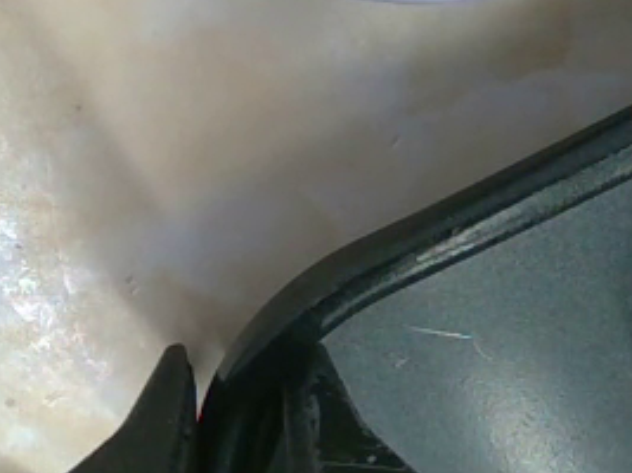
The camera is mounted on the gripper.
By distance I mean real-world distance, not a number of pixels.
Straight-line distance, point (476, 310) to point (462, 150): 26 mm.
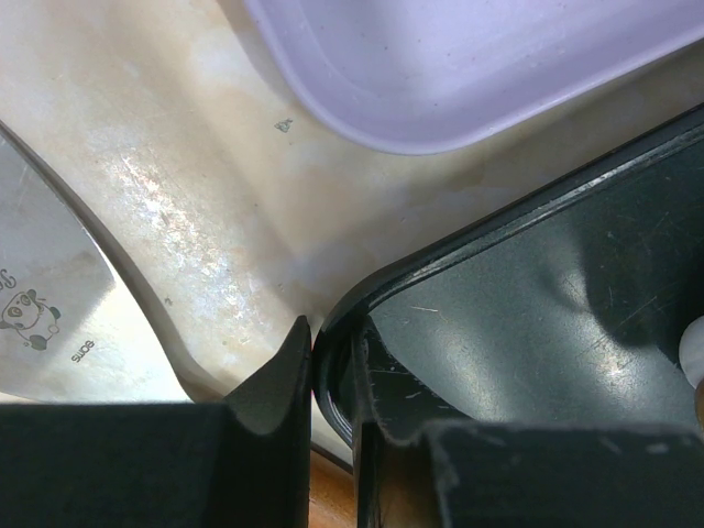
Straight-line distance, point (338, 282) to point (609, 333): 98 mm.
